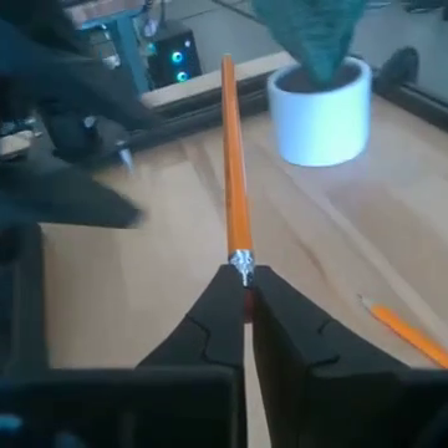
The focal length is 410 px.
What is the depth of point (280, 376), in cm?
7.3
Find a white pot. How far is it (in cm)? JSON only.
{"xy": [320, 118], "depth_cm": 36.9}
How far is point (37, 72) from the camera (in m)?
0.136
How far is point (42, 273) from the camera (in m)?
0.347
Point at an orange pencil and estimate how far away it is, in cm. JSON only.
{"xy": [381, 311], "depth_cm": 26.0}
